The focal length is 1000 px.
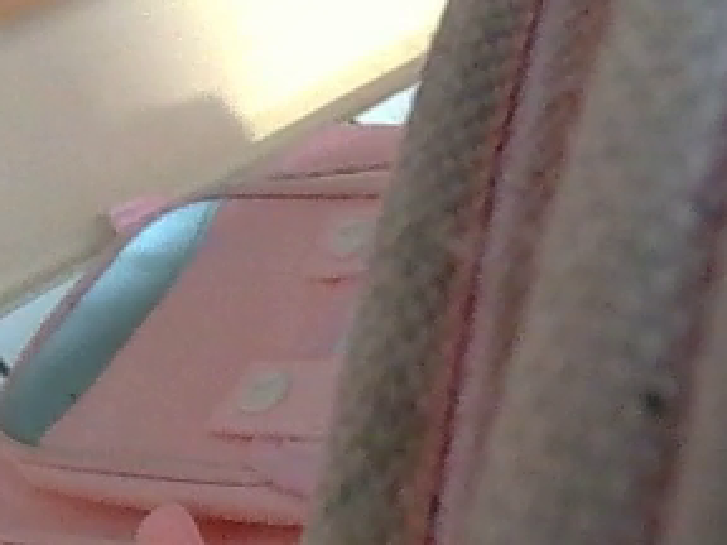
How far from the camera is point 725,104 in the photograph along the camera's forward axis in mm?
52

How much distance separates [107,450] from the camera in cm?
27.2

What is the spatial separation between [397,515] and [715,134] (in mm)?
26

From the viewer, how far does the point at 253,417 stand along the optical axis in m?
0.28

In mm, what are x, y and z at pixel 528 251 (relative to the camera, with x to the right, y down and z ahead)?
(9, -1, 54)

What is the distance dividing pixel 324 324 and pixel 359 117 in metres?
0.21

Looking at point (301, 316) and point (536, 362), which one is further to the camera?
point (301, 316)

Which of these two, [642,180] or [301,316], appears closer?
[642,180]

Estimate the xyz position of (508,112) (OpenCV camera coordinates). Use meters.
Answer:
(0.008, -0.009, 0.057)

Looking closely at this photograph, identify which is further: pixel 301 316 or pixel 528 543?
pixel 301 316

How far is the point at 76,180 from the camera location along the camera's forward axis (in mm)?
443

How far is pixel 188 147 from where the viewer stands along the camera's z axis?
470 millimetres

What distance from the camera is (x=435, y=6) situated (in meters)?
0.53

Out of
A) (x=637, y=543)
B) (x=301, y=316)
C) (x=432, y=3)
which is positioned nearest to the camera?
(x=637, y=543)

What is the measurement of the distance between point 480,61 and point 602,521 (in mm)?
28

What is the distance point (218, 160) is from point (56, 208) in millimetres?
81

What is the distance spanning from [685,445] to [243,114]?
447 mm

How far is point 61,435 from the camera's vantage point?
0.917ft

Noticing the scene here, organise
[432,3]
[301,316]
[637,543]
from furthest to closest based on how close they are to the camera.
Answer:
[432,3] > [301,316] > [637,543]

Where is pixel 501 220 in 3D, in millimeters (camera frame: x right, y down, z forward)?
(8, -3, 56)

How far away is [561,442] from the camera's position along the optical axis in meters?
0.05

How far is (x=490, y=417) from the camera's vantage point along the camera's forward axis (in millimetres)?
52
